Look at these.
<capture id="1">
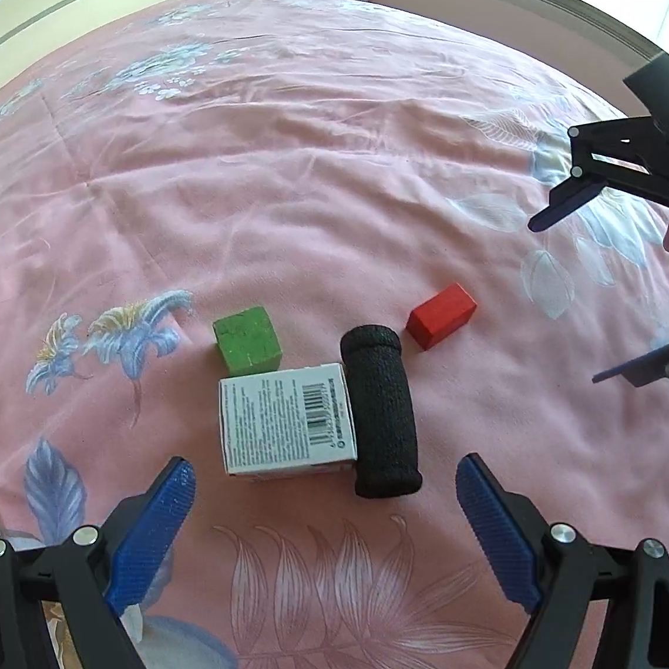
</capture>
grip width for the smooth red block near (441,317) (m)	0.024
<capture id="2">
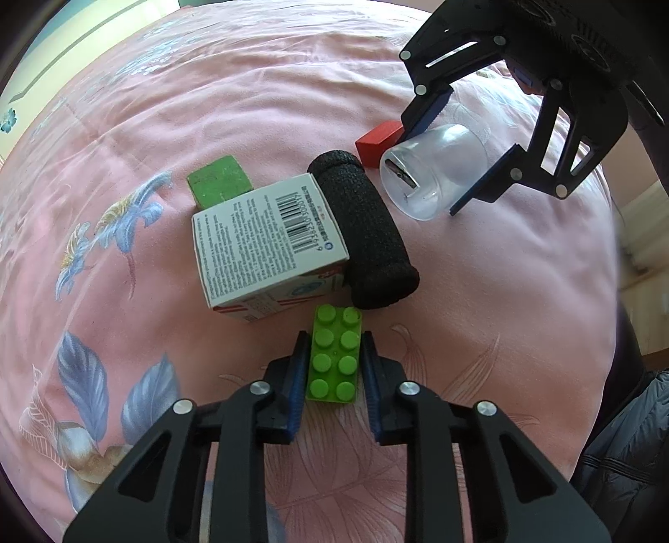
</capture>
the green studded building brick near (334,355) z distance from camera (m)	0.101
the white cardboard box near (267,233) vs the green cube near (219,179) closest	white cardboard box
